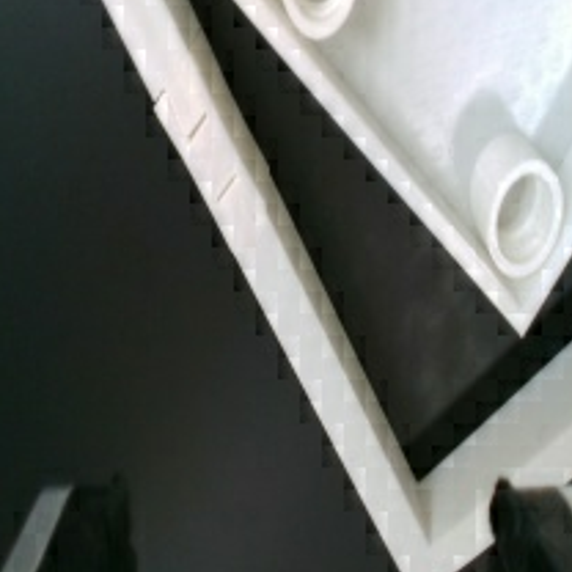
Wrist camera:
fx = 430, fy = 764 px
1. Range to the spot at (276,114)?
20.9 cm
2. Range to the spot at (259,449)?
27.4 cm
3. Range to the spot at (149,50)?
17.7 cm
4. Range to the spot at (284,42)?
17.0 cm
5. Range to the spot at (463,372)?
24.9 cm
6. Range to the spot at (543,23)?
19.0 cm
